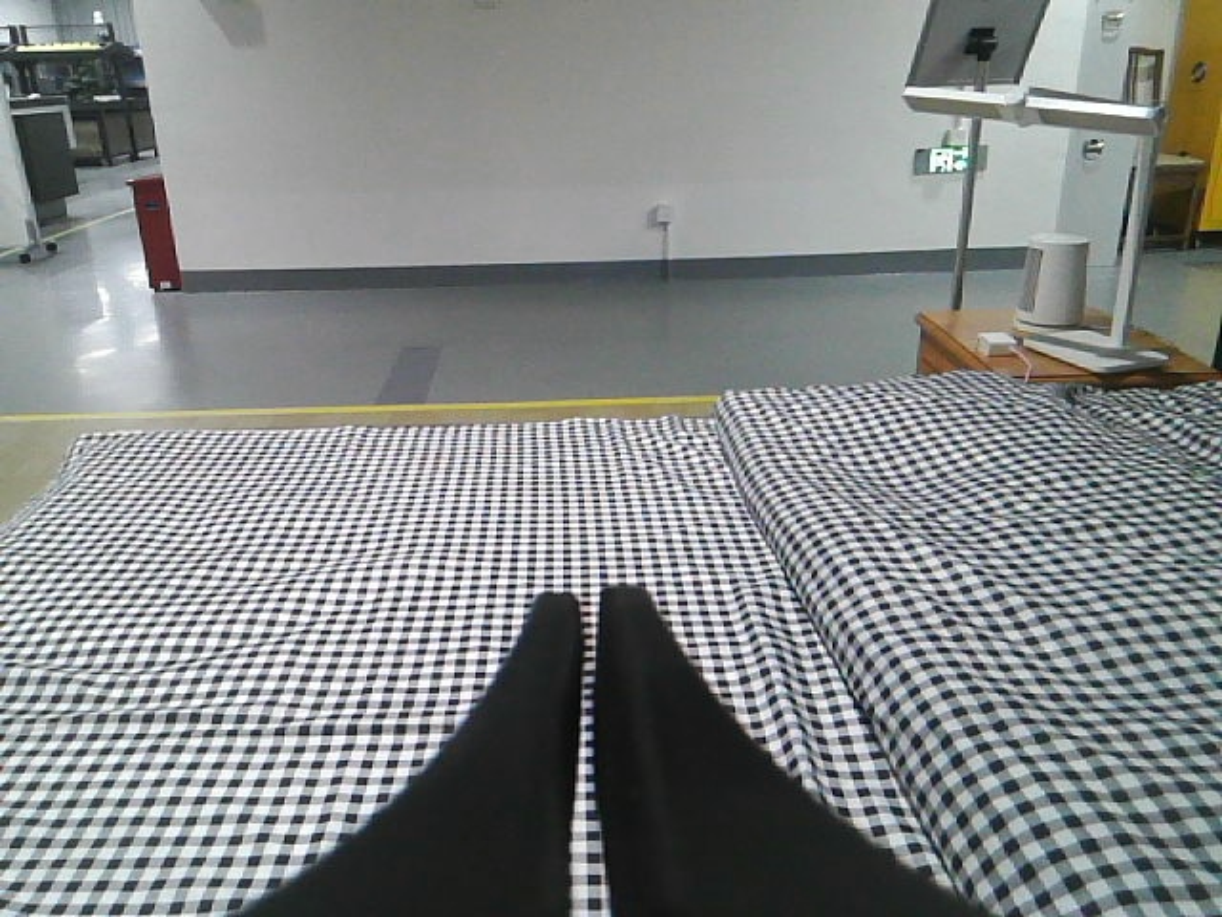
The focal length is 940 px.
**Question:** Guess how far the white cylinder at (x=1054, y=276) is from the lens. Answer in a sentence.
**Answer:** The camera sees the white cylinder at (x=1054, y=276) at a depth of 188.5 centimetres.

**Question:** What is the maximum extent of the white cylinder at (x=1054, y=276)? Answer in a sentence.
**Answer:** The estimate for the length of the white cylinder at (x=1054, y=276) is 18.0 centimetres.

